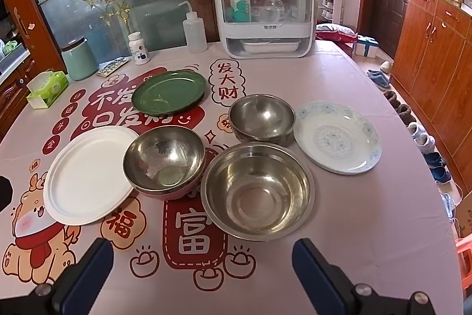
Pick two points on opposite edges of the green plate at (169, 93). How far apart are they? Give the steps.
Real span ≈ 17.7 cm
Edge pixels: (133, 105), (206, 80)
Span in the image = √((206 - 133)² + (105 - 80)²) = 77 px
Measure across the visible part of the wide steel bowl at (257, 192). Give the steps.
Real span ≈ 14.9 cm
Edge pixels: (200, 191), (314, 191)
Span in the image = 314 - 200 = 114 px
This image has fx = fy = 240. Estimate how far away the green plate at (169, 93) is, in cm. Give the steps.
Distance = focal length × real span / span in the image = 240 × 17.7 / 77 = 55.2 cm
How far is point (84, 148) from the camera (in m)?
0.466
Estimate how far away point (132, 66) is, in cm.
66.6
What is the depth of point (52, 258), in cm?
32.4
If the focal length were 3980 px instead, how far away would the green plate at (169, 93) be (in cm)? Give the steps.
Distance = focal length × real span / span in the image = 3980 × 17.7 / 77 = 914.9 cm
